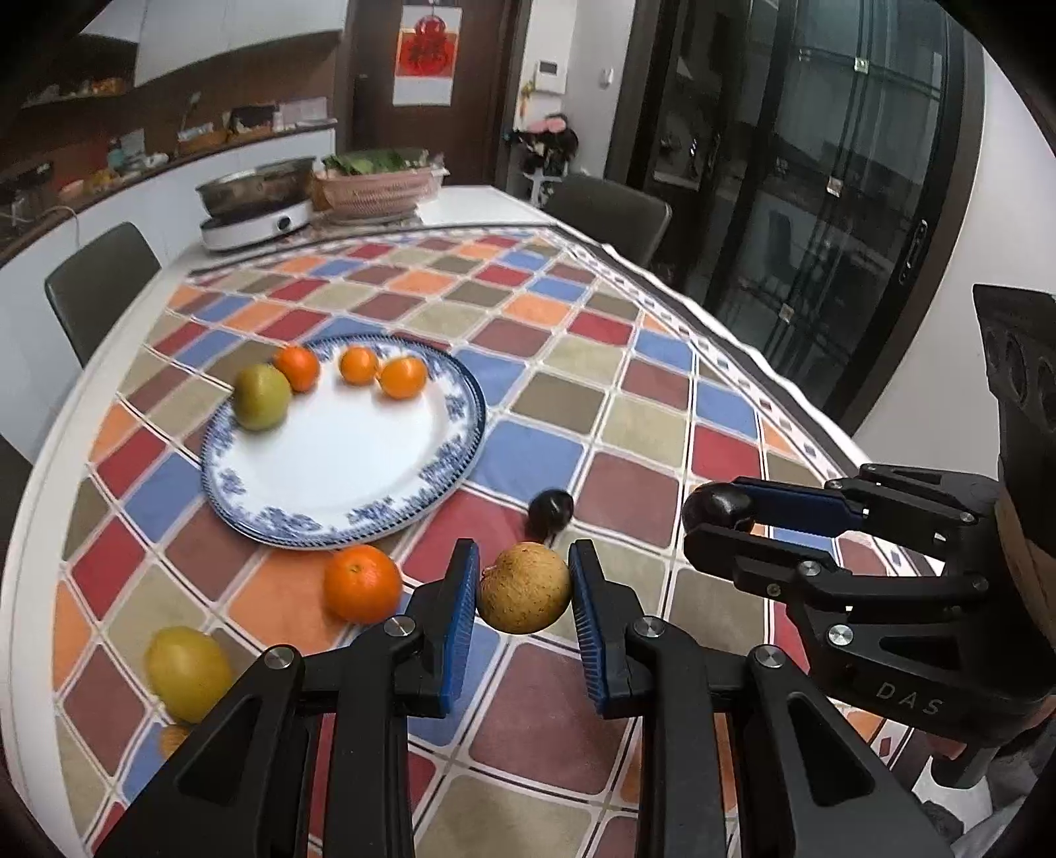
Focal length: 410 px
Could you tell me the width of the small yellow fruit at (522, 594) in centimeters? Just the number.
2.7

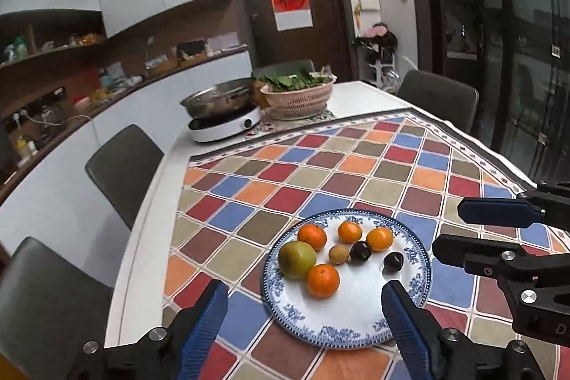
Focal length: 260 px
Could you tell me the width of the green pear at (297, 256) in centimeters? Just the number.
4.7

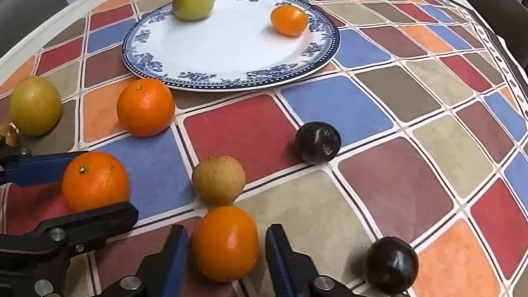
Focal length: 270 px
Could you tell me the width of the small orange at (226, 240) in centimeters? Just the number.
2.8

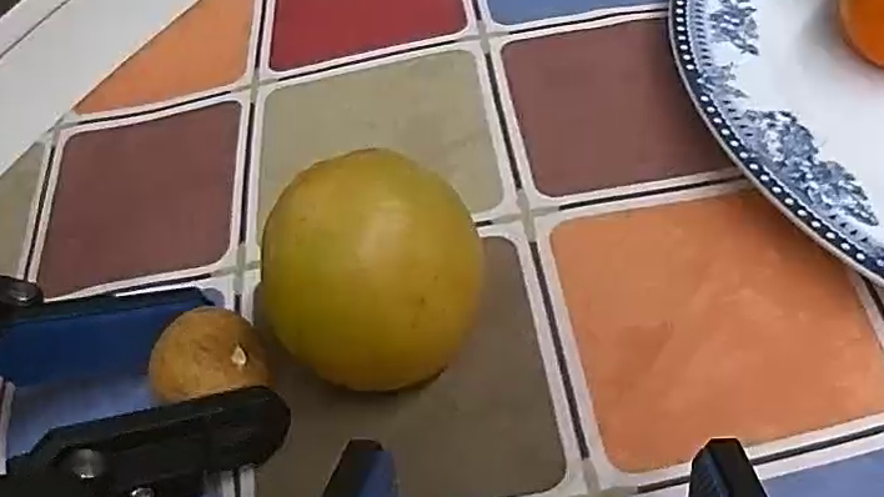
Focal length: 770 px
Could you tell me the width of the big yellow-green fruit at (367, 245) in centimeters? Just the number.
4.4

